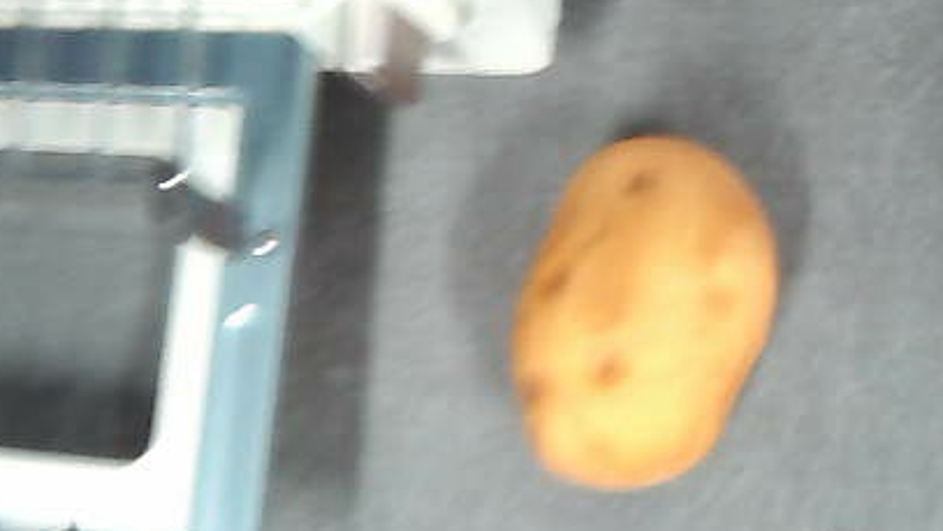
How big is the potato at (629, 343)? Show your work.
Physical size ≈ 9.2 cm
Opposite edges: (568, 479), (715, 156)
Apparent size = √((715 − 568)² + (479 − 156)²) = 355 px
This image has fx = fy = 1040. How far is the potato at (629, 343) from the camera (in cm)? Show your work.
Distance from the camera = focal length × physical size / apparent size = 1040 × 9.2 / 355 = 27.0 cm
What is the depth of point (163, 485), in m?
0.292
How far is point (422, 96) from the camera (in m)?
0.327
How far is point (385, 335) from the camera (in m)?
0.327
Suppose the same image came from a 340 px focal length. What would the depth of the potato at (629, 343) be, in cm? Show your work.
Distance from the camera = focal length × physical size / apparent size = 340 × 9.2 / 355 = 8.8 cm
